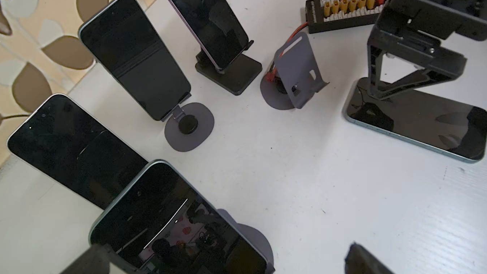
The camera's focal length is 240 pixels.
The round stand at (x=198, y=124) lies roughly 0.304 meters from the fingertips.
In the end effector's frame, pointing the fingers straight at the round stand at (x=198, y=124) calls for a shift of 0.044 meters left and 0.094 meters down.
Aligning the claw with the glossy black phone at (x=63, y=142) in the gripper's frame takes 0.171 meters left and 0.046 meters down.
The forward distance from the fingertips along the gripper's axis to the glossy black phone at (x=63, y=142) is 0.158 meters.
